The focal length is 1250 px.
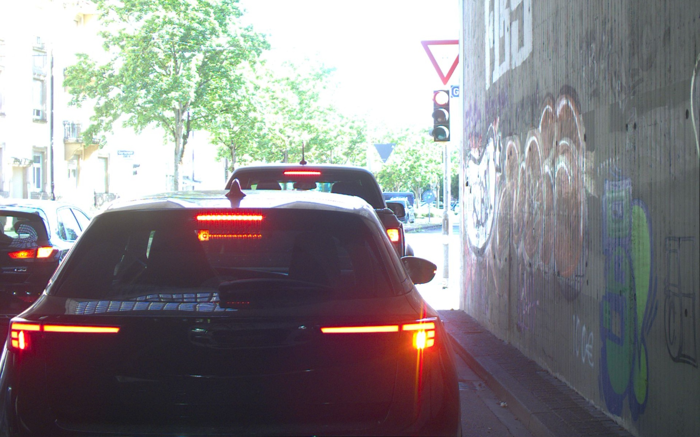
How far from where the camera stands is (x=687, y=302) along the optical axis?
6.48m

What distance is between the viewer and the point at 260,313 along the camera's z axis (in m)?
4.38

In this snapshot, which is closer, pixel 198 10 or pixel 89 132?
pixel 198 10

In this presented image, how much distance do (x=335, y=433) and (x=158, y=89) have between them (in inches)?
1991

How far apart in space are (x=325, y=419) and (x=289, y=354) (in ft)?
0.98

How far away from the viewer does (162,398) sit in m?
4.33

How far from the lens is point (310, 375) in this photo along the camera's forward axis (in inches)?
175

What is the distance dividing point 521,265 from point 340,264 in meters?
7.37

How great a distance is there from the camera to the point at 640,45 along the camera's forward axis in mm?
7372

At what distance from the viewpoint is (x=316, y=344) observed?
4.37 metres

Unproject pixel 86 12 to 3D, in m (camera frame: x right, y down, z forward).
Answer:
(-12.95, -9.91, 61.83)

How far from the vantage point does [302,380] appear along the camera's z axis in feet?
14.6

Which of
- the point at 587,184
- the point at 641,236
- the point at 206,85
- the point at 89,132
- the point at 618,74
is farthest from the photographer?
the point at 89,132

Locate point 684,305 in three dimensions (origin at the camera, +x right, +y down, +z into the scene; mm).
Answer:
(1763, 476, 6530)

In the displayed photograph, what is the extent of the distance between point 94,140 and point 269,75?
10619 millimetres

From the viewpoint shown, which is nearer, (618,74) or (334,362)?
(334,362)

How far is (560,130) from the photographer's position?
32.5 feet

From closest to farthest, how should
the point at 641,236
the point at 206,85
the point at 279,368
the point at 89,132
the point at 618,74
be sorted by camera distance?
the point at 279,368
the point at 641,236
the point at 618,74
the point at 206,85
the point at 89,132

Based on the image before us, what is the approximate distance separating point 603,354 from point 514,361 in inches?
106

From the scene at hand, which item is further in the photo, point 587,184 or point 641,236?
point 587,184

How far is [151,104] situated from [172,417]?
5483cm

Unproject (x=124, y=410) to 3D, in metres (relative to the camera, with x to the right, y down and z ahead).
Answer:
(-0.77, 0.67, 4.31)

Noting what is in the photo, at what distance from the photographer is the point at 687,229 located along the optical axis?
6435 mm
